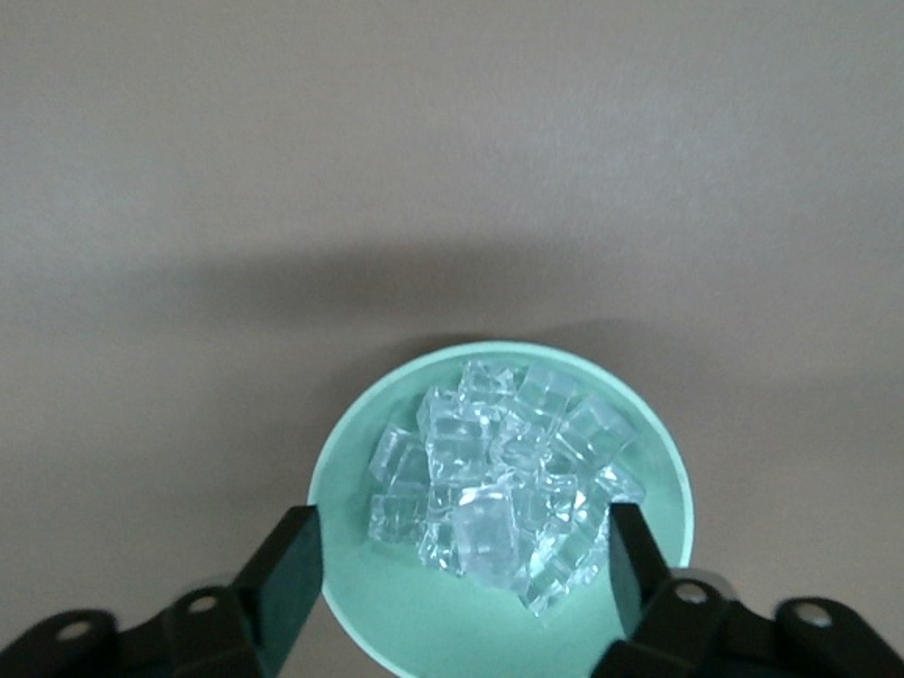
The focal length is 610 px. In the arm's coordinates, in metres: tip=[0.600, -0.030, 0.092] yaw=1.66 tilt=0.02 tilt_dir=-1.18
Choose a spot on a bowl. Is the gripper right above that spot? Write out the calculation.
Bowl: at (469, 631)
Going straight down, the gripper lands at: (478, 438)
Error right in the picture: about -0.004 m
Error up in the picture: about -0.081 m
Picture right, in the arm's axes = (cos(yaw), sin(yaw)) = (cos(1.66), sin(1.66)) = (-0.089, 0.996)
Picture up, in the arm's axes = (-sin(yaw), cos(yaw)) = (-0.996, -0.089)
Move = error right * picture right + error up * picture up = -0.004 * (-0.089, 0.996) + (-0.081) * (-0.996, -0.089) = (0.081, 0.003) m
New position = tip + move = (0.600, -0.030) + (0.081, 0.003) = (0.681, -0.027) m
Distance to move = sqrt(0.081^2 + 0.003^2) = 0.081 m
Lined up (within 0.02 m)? 0.081 >= 0.02, so no
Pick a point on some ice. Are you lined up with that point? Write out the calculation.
Ice: at (502, 498)
Going straight down, the gripper lands at: (478, 438)
Error right in the picture: about 0.010 m
Error up in the picture: about -0.027 m
Picture right, in the arm's axes = (cos(yaw), sin(yaw)) = (cos(1.66), sin(1.66)) = (-0.089, 0.996)
Picture up, in the arm's axes = (-sin(yaw), cos(yaw)) = (-0.996, -0.089)
Move = error right * picture right + error up * picture up = 0.010 * (-0.089, 0.996) + (-0.027) * (-0.996, -0.089) = (0.026, 0.012) m
New position = tip + move = (0.600, -0.030) + (0.026, 0.012) = (0.626, -0.018) m
Distance to move = sqrt(0.026^2 + 0.012^2) = 0.029 m
Lined up (within 0.02 m)? 0.029 >= 0.02, so no
